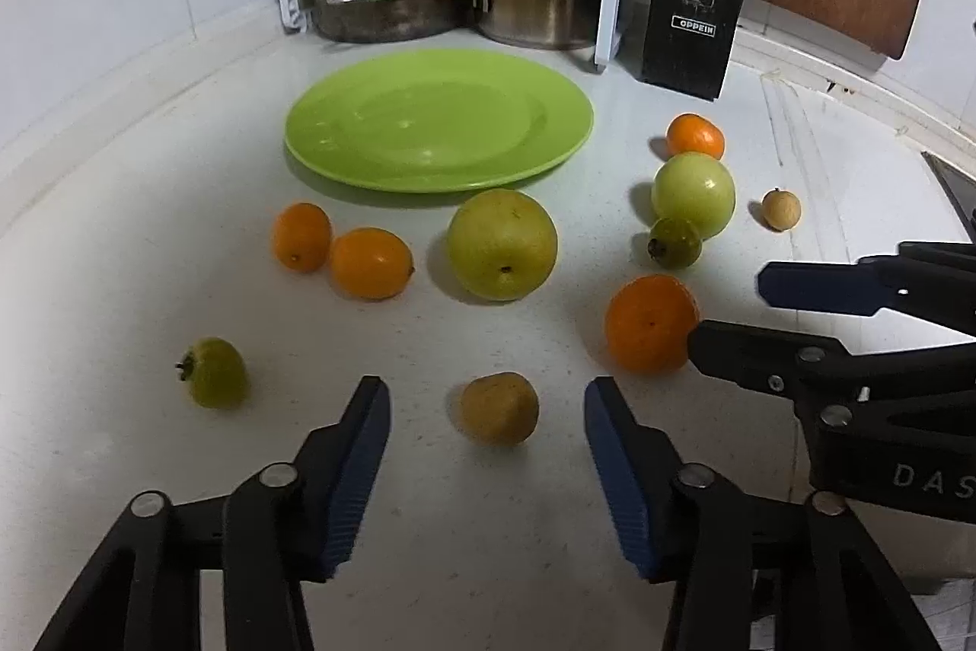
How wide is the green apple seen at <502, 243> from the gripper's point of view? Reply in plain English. For the green apple seen at <502, 243>, the width is 46 millimeters.
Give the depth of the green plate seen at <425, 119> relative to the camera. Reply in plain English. As far as I can tell, the green plate seen at <425, 119> is 330 millimeters from the camera.
